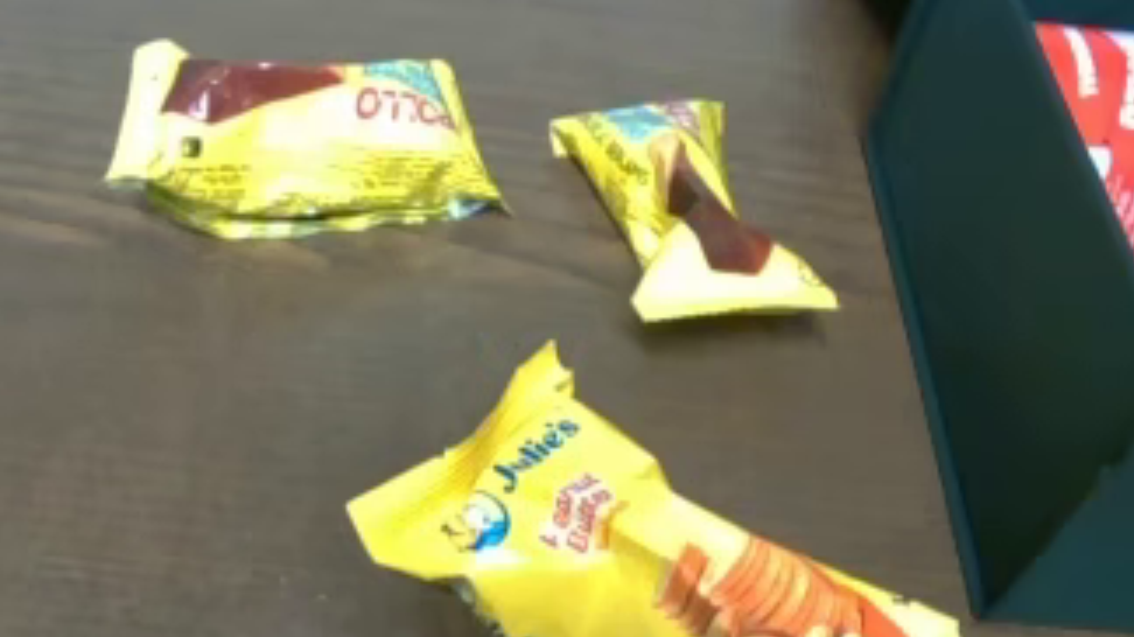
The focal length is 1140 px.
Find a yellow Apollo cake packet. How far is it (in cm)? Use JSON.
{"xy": [271, 145], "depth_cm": 29.9}
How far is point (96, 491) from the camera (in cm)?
25.9
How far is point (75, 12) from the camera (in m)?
0.384
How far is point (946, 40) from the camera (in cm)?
31.3
